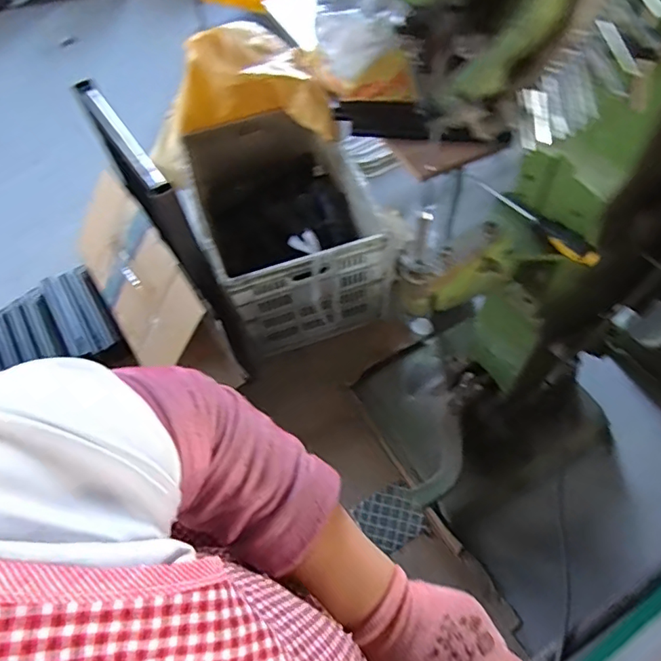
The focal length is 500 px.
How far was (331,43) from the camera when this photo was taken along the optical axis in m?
0.97

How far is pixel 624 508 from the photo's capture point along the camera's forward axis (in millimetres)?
1284

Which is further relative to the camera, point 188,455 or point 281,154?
point 281,154

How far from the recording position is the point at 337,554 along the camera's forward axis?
360 mm

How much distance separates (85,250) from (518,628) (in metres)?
1.51

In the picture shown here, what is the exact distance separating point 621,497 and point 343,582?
4.047 feet

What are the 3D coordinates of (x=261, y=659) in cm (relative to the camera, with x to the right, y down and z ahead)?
(-2.5, 12.0, 18.5)

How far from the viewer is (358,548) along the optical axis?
1.201ft

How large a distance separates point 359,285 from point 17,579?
4.514 ft

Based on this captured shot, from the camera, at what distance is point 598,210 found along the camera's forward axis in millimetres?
705

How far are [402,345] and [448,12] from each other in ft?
4.17

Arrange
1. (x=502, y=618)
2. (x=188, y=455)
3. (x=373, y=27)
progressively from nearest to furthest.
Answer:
(x=188, y=455) → (x=373, y=27) → (x=502, y=618)

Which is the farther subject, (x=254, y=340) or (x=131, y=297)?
(x=254, y=340)

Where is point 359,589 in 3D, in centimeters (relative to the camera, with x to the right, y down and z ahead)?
(2.0, 18.0, 35.0)

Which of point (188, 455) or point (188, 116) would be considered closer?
point (188, 455)

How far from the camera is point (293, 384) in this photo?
1627mm

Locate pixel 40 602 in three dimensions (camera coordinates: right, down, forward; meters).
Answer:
(-0.083, 0.078, 0.145)

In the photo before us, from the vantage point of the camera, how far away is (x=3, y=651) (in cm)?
13.8

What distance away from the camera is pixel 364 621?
0.34 metres

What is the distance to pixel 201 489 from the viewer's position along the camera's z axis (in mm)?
332

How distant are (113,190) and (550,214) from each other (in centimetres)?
106.4

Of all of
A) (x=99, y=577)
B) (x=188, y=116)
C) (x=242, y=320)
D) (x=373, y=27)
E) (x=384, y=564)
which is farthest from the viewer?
(x=188, y=116)

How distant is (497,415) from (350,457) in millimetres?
504
